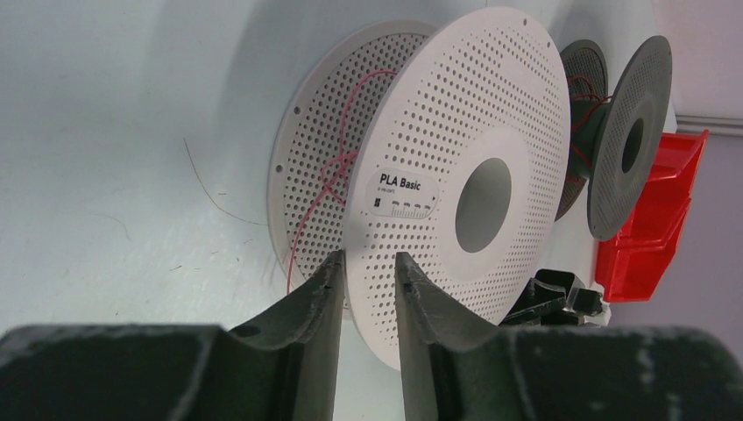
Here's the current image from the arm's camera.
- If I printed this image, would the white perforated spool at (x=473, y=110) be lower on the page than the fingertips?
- no
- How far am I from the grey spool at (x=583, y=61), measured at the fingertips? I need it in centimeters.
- roughly 36.8 centimeters
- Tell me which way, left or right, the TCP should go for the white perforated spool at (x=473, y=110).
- right
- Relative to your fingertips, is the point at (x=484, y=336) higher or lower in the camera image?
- lower
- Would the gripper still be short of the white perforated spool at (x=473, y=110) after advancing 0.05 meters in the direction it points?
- yes
